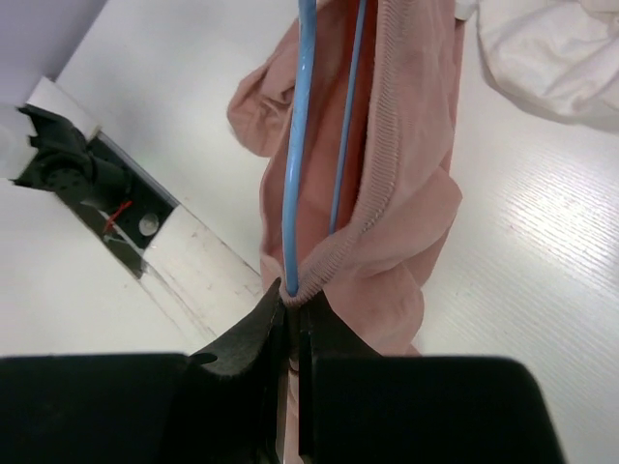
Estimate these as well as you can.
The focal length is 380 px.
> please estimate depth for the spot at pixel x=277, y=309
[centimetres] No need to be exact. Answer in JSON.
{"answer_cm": 11}
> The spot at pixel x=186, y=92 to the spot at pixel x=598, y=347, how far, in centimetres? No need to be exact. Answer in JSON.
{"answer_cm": 55}
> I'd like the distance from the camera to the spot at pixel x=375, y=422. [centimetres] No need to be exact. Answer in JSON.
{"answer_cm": 3}
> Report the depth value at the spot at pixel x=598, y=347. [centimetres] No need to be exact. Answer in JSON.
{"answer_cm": 32}
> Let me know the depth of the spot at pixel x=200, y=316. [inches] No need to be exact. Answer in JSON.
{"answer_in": 18}
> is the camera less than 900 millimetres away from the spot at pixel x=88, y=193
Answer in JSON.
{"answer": true}
